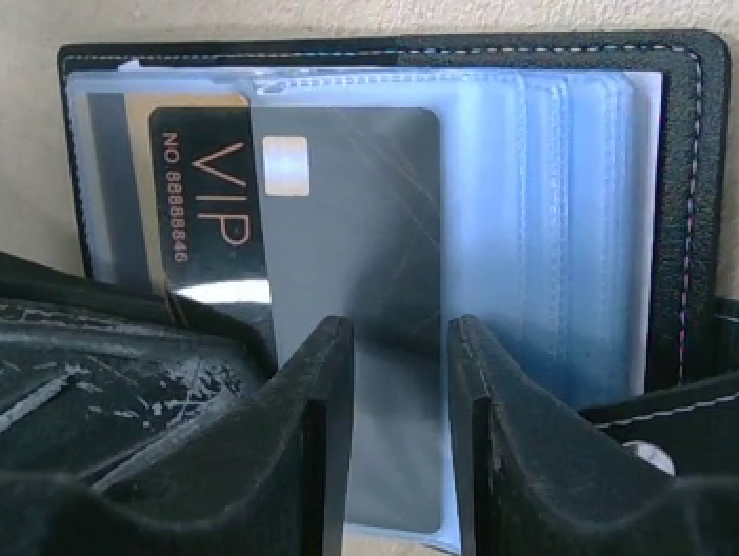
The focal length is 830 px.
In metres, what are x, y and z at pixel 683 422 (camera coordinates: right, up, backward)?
(0.042, -0.019, -0.110)

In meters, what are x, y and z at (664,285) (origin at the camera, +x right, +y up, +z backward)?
(0.045, -0.001, -0.124)

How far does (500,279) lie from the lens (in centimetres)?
13.9

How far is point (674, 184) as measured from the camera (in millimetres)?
120

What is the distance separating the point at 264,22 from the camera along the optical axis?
168 mm

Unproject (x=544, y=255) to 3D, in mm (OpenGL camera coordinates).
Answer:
(28, 4, -133)

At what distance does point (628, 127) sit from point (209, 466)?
3.06 inches

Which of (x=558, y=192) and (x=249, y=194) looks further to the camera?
(x=249, y=194)

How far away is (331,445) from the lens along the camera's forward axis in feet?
0.355

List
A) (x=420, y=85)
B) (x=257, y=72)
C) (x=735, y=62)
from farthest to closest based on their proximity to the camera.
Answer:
1. (x=257, y=72)
2. (x=420, y=85)
3. (x=735, y=62)

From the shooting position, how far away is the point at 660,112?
0.118 meters

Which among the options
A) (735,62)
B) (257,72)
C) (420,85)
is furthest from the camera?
(257,72)

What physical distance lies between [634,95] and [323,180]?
0.196 feet

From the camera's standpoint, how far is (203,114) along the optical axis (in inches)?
6.65

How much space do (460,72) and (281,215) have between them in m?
0.047

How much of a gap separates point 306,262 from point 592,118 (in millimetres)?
63

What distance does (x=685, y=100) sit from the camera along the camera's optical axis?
4.58 inches

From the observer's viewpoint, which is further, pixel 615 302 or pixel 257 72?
pixel 257 72

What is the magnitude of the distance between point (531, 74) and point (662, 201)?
28mm

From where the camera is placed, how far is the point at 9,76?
0.746 feet

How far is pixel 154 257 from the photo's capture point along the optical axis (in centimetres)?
18.8

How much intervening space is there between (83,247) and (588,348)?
132 mm

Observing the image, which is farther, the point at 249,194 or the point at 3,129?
the point at 3,129
